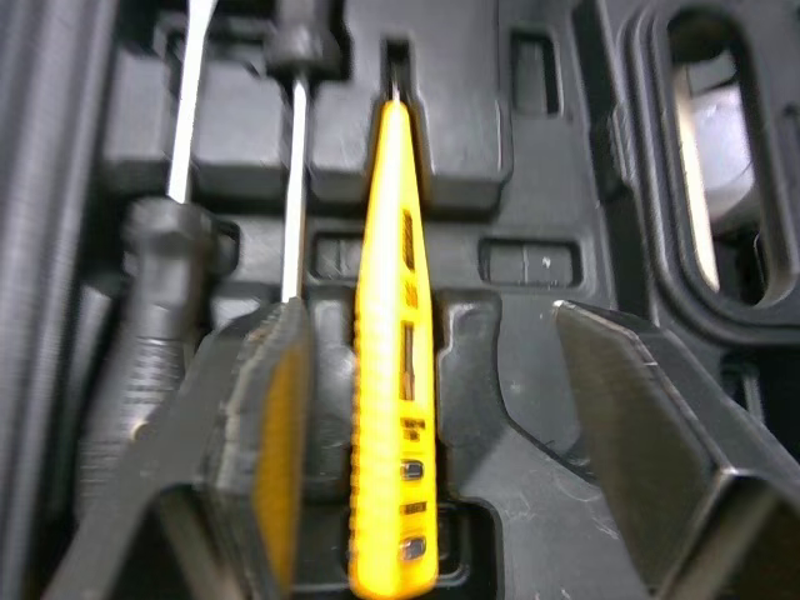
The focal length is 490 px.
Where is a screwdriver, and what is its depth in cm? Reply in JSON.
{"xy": [393, 500], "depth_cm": 9.2}
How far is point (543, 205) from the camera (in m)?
0.13
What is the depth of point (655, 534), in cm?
6.8
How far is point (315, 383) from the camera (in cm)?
10.7
